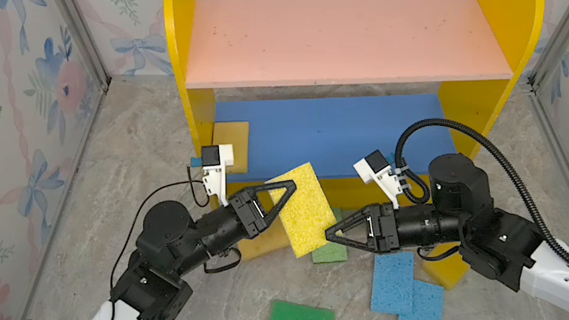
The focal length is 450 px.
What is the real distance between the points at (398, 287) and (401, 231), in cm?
28.7
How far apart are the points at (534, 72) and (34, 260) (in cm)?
130.7
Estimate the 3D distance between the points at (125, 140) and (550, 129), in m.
1.074
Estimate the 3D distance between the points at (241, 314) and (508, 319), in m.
0.495
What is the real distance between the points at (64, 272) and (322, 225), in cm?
56.7
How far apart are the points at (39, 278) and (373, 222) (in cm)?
72.9
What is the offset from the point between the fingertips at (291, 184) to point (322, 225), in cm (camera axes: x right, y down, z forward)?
4.6, 5.7, -2.0
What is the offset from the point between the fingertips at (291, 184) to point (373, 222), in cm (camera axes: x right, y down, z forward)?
11.1, 4.2, -6.9
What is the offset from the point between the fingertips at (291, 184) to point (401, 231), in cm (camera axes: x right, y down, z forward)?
15.0, 5.6, -6.5
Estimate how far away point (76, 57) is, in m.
1.145
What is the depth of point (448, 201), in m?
0.581
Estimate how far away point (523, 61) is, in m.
0.658
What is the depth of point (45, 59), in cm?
100.5
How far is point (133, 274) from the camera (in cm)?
59.2
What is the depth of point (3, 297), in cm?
85.6
